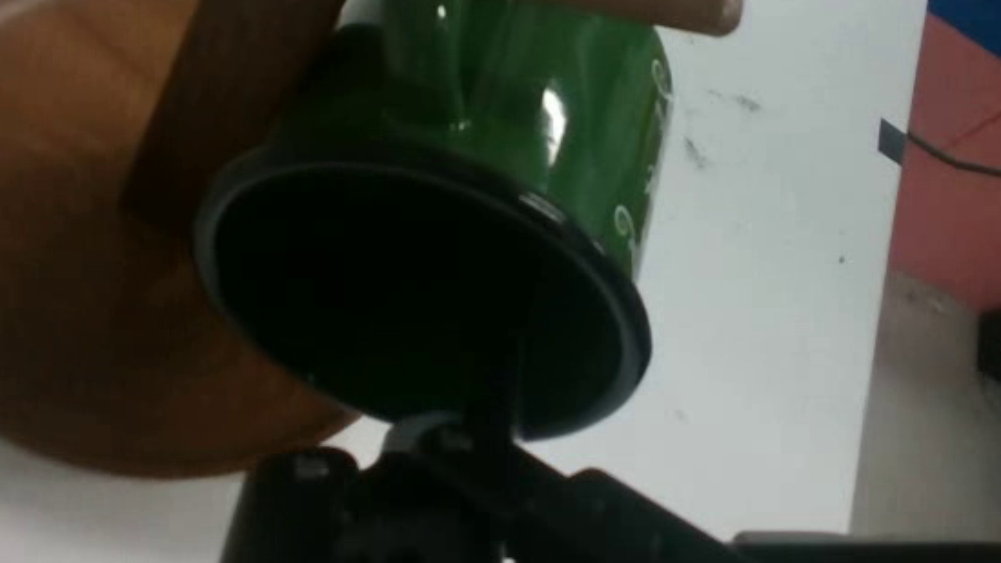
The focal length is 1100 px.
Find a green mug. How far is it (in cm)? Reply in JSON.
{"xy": [441, 206], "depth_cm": 24.6}
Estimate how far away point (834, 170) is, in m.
0.43
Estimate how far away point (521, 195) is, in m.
0.18
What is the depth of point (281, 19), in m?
0.20
